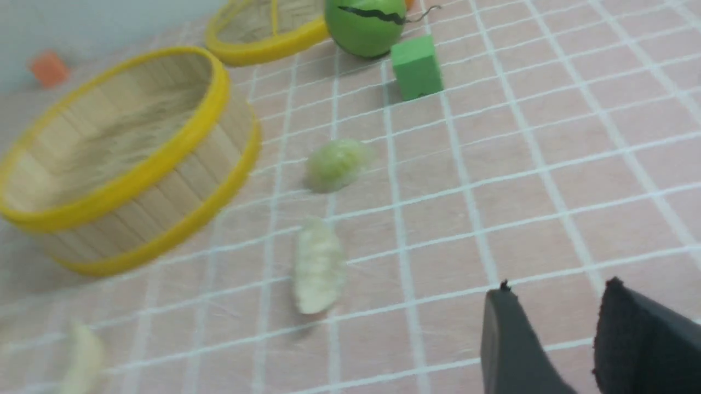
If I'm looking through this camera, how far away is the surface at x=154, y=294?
0.359 m

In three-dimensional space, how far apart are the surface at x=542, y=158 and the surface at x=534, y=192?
0.029 m

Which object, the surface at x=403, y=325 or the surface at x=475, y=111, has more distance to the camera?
The surface at x=475, y=111

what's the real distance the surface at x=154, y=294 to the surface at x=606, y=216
0.300 m

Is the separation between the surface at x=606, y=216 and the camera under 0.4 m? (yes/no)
Yes

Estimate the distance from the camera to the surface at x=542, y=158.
0.313 m

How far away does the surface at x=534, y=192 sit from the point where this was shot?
0.297 m

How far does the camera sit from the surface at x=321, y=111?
0.443 m

